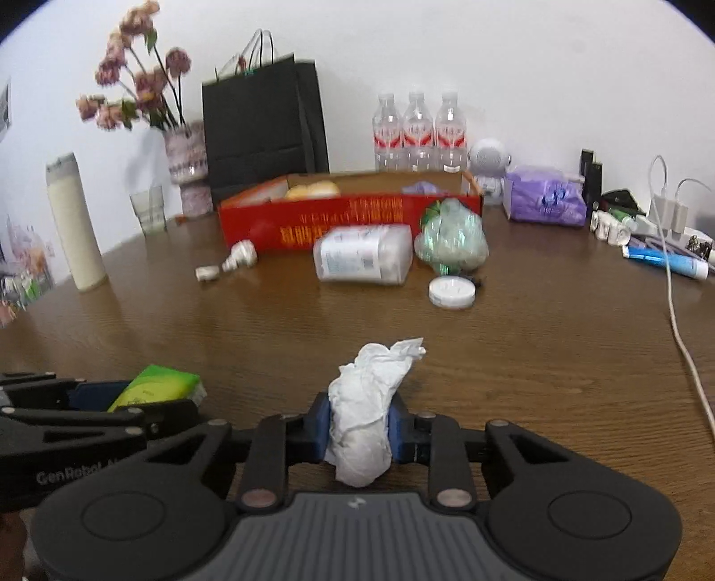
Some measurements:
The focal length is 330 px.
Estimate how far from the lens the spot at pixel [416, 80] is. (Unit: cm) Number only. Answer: 53.3
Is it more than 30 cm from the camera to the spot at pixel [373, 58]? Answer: yes
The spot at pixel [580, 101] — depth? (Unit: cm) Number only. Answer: 45.1
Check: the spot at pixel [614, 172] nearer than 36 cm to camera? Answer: no
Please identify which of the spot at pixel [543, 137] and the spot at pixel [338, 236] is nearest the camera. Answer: spot at pixel [338, 236]
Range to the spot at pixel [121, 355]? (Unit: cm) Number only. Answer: 24.3
